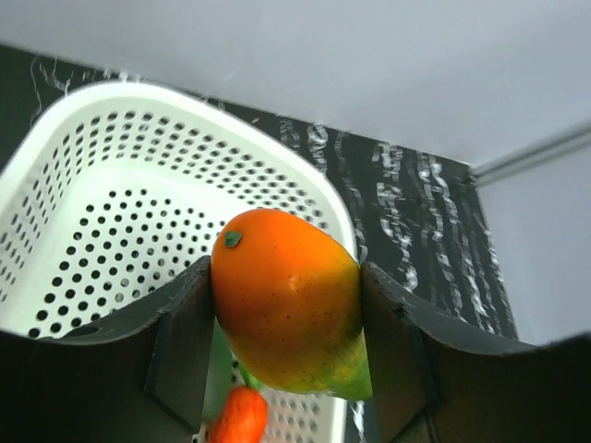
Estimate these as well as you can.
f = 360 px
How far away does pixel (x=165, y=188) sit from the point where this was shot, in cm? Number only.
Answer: 31.5
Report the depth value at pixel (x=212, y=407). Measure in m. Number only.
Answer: 0.251
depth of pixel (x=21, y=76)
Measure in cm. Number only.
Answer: 28.2
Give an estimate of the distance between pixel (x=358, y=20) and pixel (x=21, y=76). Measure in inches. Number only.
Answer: 11.1
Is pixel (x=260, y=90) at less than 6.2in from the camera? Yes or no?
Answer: no
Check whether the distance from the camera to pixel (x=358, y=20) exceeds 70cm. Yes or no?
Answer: no
